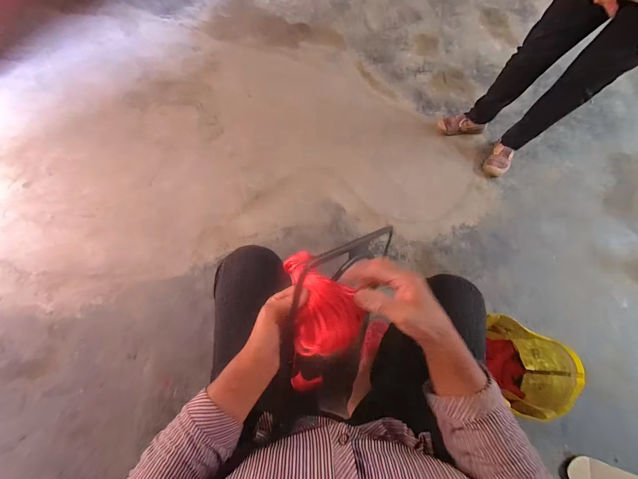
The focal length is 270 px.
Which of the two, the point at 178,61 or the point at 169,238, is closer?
the point at 169,238

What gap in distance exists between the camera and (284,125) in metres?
1.269

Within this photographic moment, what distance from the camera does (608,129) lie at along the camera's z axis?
1351 millimetres

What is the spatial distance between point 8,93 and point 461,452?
216.5 cm

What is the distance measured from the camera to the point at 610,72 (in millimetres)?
851

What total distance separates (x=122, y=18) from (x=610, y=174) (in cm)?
261.0

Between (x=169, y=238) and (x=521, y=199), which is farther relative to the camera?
(x=521, y=199)

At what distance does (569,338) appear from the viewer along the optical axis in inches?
35.09

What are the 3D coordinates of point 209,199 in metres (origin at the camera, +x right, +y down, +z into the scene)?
(-0.448, -0.165, 1.099)

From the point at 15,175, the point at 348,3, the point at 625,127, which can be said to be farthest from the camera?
the point at 348,3

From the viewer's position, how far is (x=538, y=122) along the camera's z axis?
1.058m

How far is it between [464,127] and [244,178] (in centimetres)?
101.1

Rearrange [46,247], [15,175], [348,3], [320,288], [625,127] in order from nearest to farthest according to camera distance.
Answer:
1. [320,288]
2. [46,247]
3. [15,175]
4. [625,127]
5. [348,3]

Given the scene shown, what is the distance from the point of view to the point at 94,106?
1.269 meters

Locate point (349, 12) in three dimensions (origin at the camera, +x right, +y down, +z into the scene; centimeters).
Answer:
(18.5, -138.6, 164.1)

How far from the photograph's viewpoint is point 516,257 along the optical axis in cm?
99.3

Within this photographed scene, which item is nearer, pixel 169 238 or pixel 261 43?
pixel 169 238

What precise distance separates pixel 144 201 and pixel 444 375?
3.961 feet

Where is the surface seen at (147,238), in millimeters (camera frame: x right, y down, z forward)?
(-655, -2, 1029)

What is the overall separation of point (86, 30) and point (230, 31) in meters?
0.773

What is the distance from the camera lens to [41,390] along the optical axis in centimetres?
82.2

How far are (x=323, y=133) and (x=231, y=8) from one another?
110.6cm

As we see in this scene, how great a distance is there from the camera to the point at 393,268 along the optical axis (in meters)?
0.382
